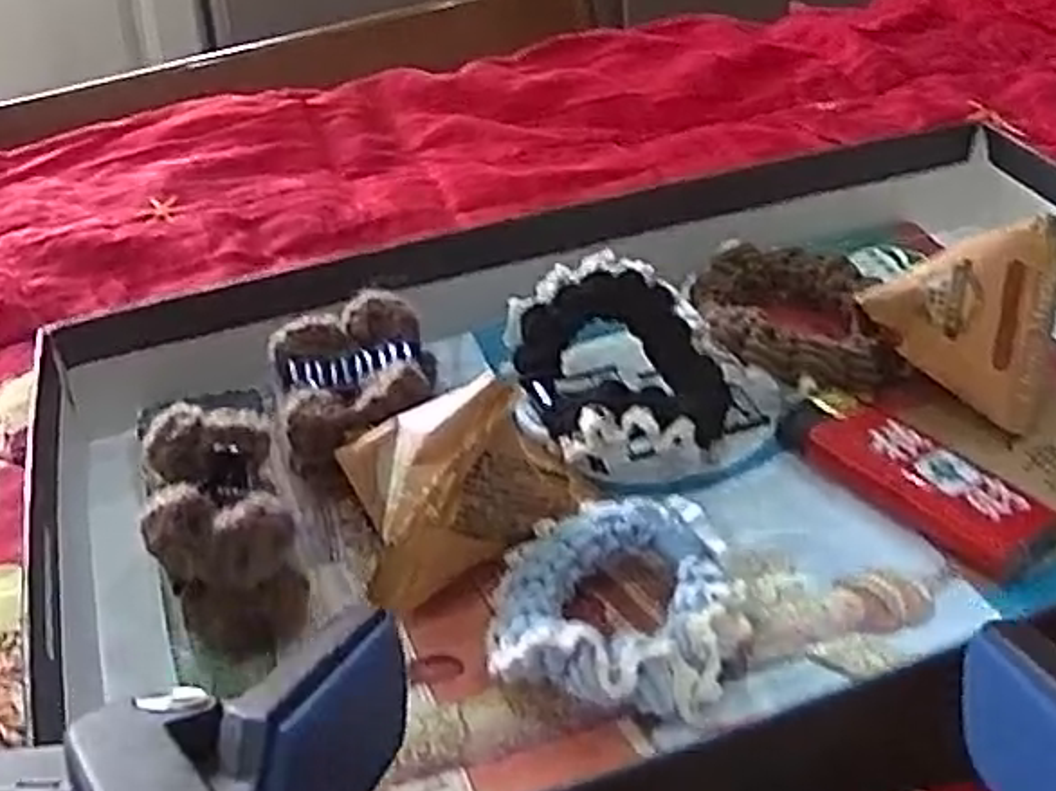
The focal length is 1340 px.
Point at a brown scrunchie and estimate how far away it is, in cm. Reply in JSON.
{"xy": [748, 278], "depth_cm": 40.8}
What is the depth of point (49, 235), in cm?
48.2
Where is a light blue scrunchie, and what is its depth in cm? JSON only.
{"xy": [669, 667], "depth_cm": 26.6}
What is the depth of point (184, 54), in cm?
167.4
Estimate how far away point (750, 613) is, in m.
0.30
